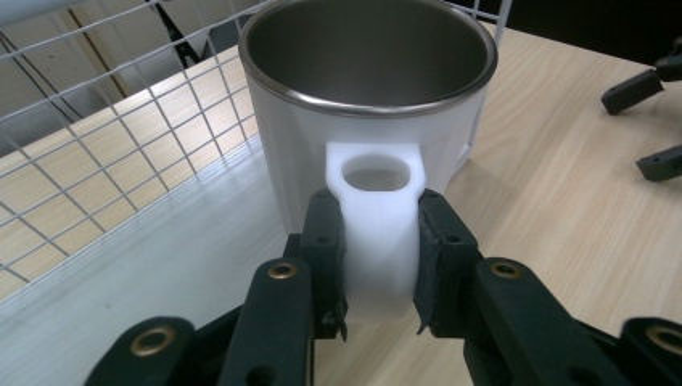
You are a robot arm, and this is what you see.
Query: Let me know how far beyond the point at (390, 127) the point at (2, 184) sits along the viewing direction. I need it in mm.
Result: about 208 millimetres
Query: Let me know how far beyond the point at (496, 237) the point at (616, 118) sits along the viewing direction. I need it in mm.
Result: about 72 millimetres
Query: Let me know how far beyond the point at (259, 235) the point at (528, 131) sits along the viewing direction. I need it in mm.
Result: about 74 millimetres
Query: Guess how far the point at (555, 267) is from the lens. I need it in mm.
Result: about 224 millimetres
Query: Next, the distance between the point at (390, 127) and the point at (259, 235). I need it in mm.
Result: about 162 millimetres
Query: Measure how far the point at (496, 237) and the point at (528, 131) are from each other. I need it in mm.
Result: about 126 millimetres
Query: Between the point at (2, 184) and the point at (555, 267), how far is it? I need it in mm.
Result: about 449 millimetres
